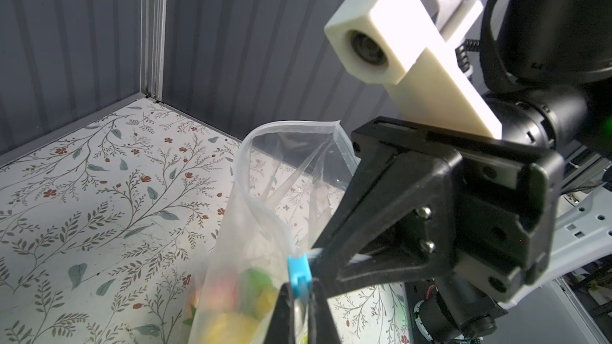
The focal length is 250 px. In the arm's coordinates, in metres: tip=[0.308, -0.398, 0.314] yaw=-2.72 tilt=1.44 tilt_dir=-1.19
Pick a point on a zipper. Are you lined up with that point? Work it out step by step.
Zipper: at (297, 275)
Going straight down, the gripper lands: below the picture
Gap right in the picture ≈ -0.003 m
Gap up in the picture ≈ 0.003 m
Picture right, in the arm's axes = (cos(yaw), sin(yaw)) = (cos(-2.72), sin(-2.72)) = (-0.912, -0.409)
Picture up, in the arm's axes = (-sin(yaw), cos(yaw)) = (0.409, -0.912)
Move = gap right × picture right + gap up × picture up = -0.003 × (-0.912, -0.409) + 0.003 × (0.409, -0.912) = (0.004, -0.002) m
Target = tip + move = (0.308, -0.398) + (0.004, -0.002) = (0.312, -0.400) m
Distance to move = √(0.004² + (-0.002)²) = 0.004 m
Lined up (within 0.02 m)? 0.004 < 0.02, so yes
